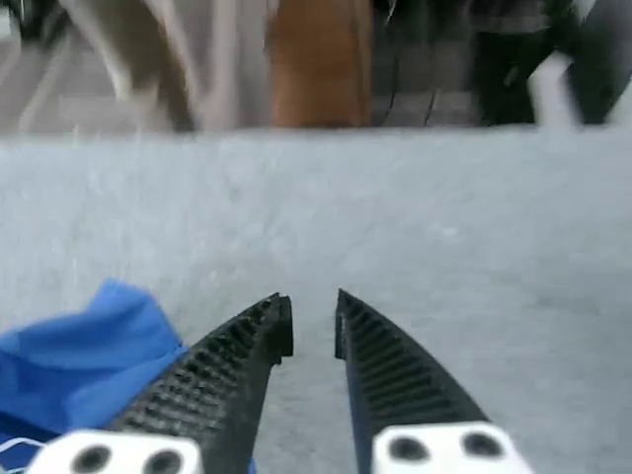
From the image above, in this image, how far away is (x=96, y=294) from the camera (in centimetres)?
38.9

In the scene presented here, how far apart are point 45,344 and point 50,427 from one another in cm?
6.2

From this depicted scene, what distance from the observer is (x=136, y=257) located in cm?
40.2

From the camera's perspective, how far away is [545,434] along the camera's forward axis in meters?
0.28

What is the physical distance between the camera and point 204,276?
38.2 centimetres

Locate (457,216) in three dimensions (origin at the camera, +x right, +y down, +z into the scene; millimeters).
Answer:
(117, -10, 356)

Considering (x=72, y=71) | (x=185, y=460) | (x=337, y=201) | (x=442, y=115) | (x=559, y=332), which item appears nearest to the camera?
(x=185, y=460)

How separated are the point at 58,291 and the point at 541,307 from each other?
1.304 feet

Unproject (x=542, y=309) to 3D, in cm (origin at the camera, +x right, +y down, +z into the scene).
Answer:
(16.2, 5.5, 31.4)

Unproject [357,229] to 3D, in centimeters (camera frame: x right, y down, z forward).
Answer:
(3.9, 0.0, 37.0)

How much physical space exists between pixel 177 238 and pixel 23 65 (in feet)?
5.20

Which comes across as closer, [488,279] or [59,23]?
[488,279]

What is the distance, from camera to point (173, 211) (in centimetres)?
41.6

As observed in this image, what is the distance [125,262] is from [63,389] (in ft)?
0.37

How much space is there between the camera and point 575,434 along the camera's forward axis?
0.28 m

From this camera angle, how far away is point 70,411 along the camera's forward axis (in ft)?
1.09

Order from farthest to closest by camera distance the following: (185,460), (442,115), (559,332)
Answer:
(442,115) → (559,332) → (185,460)

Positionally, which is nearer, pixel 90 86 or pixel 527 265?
pixel 527 265

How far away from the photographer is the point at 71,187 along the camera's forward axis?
0.46m

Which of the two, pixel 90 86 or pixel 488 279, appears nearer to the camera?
pixel 488 279

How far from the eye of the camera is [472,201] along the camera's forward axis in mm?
359

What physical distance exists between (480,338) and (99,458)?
28.8 cm

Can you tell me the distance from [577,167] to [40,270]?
47.2cm
